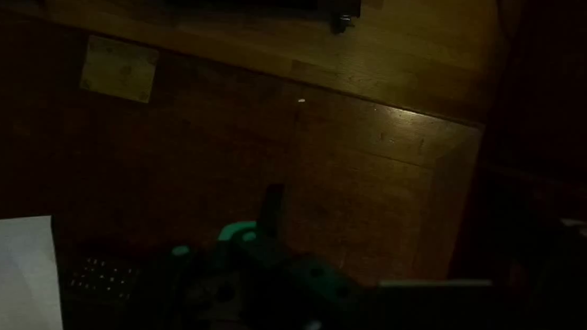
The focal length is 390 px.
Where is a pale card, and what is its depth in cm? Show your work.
Position in the image: (120, 69)
Edge pixels: (113, 95), (124, 42)
Apparent size = sqrt((124 - 113)**2 + (95 - 42)**2) = 54 px
True size ~ 6.5 cm
Distance from the camera = focal length * true size / apparent size = 390 * 6.5 / 54 = 46.9 cm
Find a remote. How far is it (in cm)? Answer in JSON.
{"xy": [103, 279], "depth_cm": 47.8}
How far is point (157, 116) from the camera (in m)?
0.48
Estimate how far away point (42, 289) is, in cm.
48.5
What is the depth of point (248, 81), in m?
0.48
